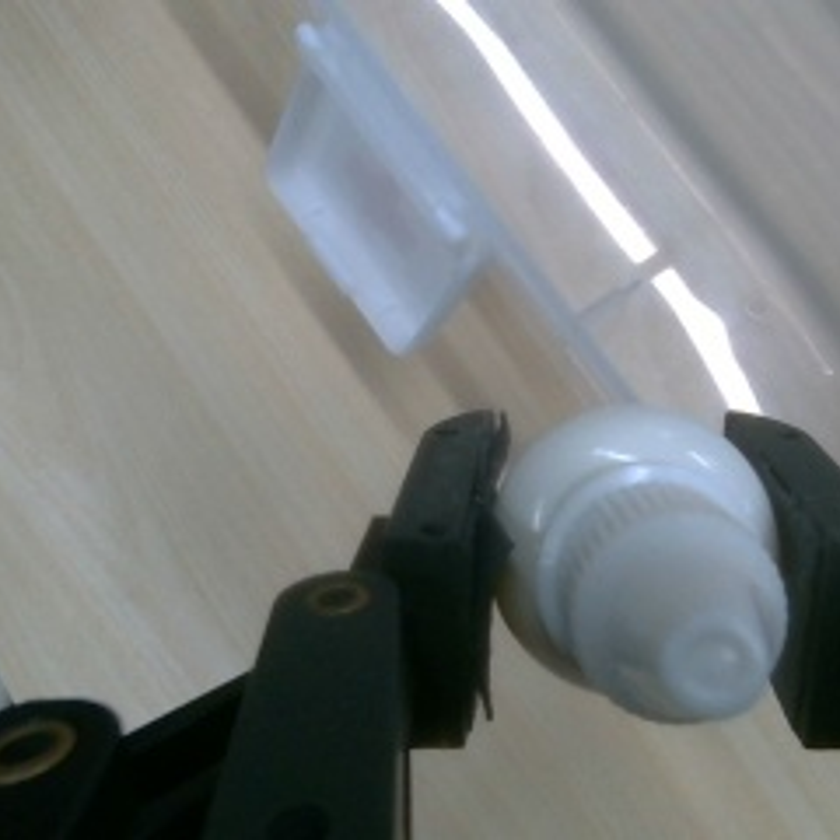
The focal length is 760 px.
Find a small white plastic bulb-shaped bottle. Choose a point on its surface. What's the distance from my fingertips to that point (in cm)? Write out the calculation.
Where the fingertips would meet: at (597, 464), depth ≈ 11.2 cm
Small white plastic bulb-shaped bottle: at (638, 589), depth ≈ 6.8 cm
Forward = object depth − fingertip depth = 6.8 − 11.2 = -4.4 cm
Right of the fingertips ≈ 0.0 cm
Down from the fingertips ≈ 0.9 cm
Total distance = √(forward² + right² + down²) = √((-4.4)² + 0.0² + 0.9²) = 4.5 cm
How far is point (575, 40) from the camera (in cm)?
27.3
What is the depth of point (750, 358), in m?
0.266
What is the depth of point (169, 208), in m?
0.268
